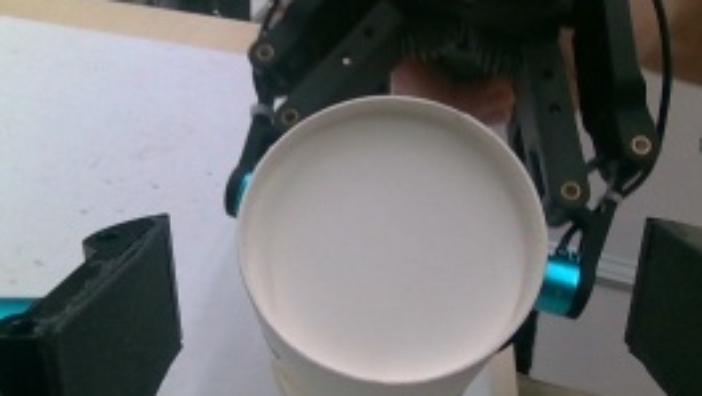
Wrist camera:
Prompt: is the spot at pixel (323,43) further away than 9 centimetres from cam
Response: yes

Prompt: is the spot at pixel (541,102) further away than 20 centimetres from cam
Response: no

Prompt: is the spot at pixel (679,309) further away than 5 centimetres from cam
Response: yes

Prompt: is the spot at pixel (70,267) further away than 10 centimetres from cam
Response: yes

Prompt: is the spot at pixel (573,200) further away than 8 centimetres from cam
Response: yes

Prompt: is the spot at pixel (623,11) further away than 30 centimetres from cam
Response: no

